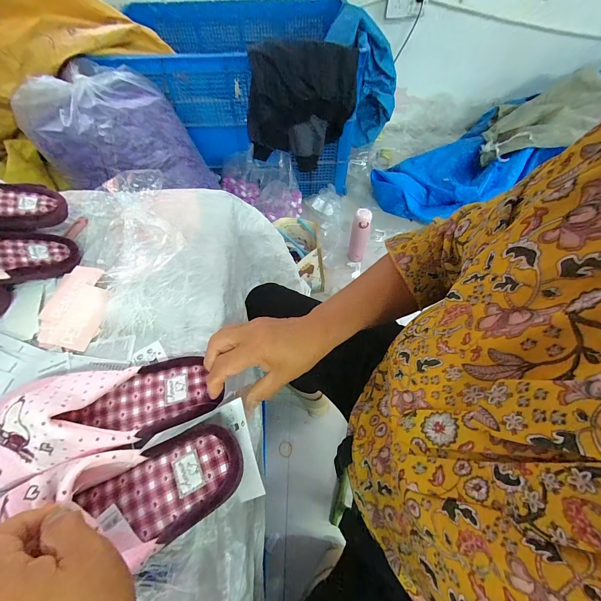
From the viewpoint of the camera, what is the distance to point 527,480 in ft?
0.532

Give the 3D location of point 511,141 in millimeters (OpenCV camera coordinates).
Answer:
(858, -647, 1186)

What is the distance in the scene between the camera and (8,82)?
811 millimetres

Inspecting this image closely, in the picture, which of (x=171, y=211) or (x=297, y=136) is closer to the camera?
(x=171, y=211)

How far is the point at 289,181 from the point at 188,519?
1.131 m

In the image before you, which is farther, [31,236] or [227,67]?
[227,67]

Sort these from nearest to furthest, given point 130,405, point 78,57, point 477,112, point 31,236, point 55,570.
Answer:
point 55,570, point 130,405, point 31,236, point 78,57, point 477,112

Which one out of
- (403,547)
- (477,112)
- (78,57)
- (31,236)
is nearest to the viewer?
(403,547)

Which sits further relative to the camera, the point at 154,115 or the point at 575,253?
the point at 154,115

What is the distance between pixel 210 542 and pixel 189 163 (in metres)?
0.995

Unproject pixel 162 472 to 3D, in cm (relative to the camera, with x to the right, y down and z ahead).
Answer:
(-13.6, 17.0, 28.8)

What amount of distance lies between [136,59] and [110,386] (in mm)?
996

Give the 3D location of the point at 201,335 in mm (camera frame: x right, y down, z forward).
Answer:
(-135, 48, 398)

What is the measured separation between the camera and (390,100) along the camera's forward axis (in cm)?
123.4

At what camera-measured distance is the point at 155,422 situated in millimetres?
313

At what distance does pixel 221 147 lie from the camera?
1.077m

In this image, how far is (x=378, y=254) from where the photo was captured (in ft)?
3.819

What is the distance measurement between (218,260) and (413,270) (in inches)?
11.60

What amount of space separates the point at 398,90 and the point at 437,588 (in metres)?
1.805

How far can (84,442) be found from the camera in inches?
10.68

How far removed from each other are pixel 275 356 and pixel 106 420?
19.4 cm

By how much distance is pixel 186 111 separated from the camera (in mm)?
983

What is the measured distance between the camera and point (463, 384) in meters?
0.217
